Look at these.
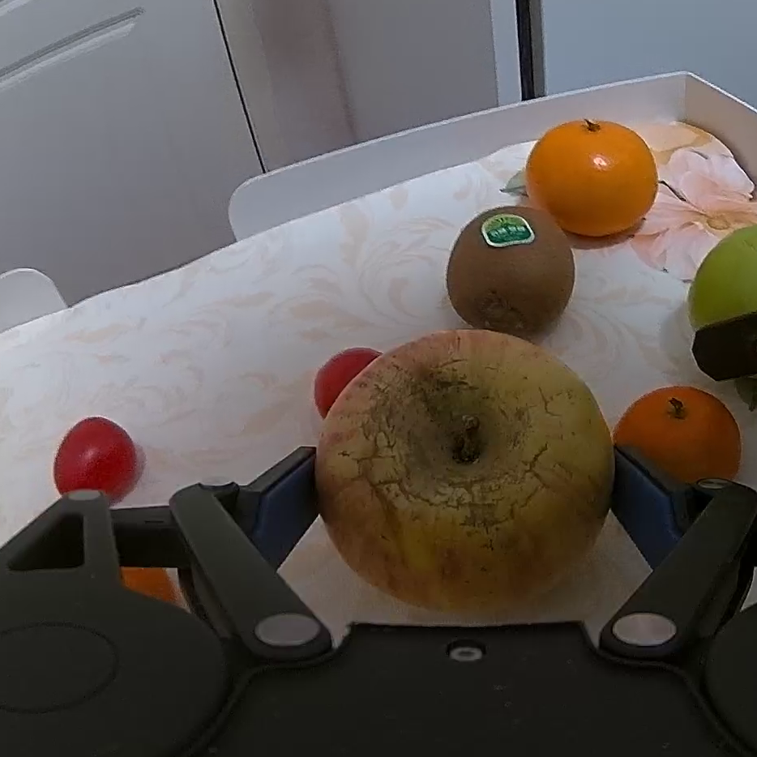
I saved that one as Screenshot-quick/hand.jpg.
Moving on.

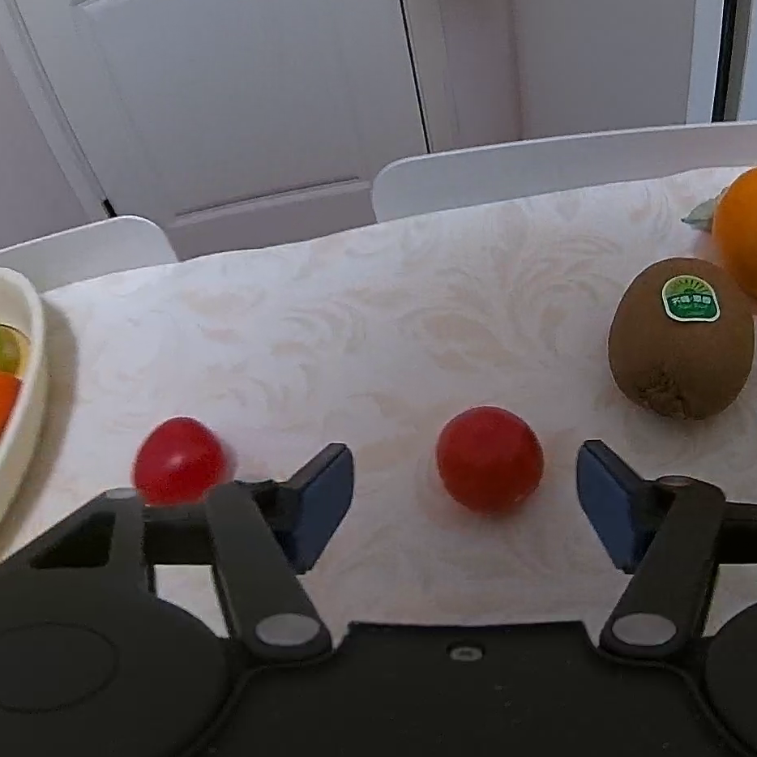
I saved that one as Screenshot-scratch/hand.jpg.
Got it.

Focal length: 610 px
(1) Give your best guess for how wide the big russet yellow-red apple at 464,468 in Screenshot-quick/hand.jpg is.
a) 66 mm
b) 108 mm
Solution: a)
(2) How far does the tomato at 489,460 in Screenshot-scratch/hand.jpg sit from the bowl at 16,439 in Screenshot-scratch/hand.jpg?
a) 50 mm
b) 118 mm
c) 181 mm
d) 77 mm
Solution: c)
